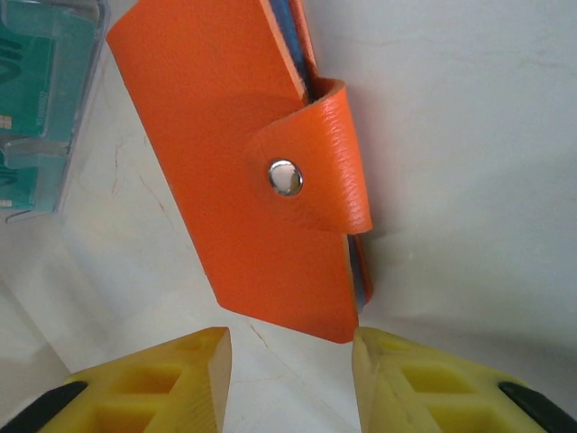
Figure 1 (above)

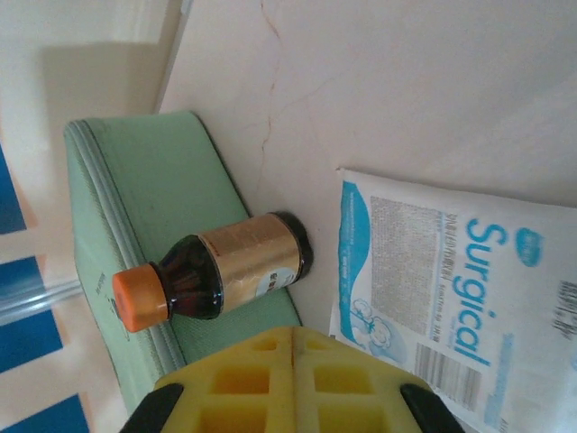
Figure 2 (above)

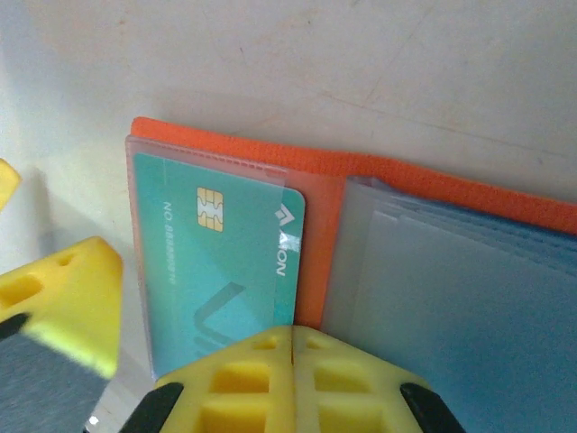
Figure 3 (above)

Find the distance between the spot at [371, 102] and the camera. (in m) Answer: 0.074 m
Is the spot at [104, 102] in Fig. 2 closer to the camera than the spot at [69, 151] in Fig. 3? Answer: no
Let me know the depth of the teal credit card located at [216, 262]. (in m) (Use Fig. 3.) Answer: 0.098 m
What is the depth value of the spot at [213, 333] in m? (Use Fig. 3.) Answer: 0.109 m
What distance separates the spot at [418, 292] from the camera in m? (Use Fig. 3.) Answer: 0.073 m
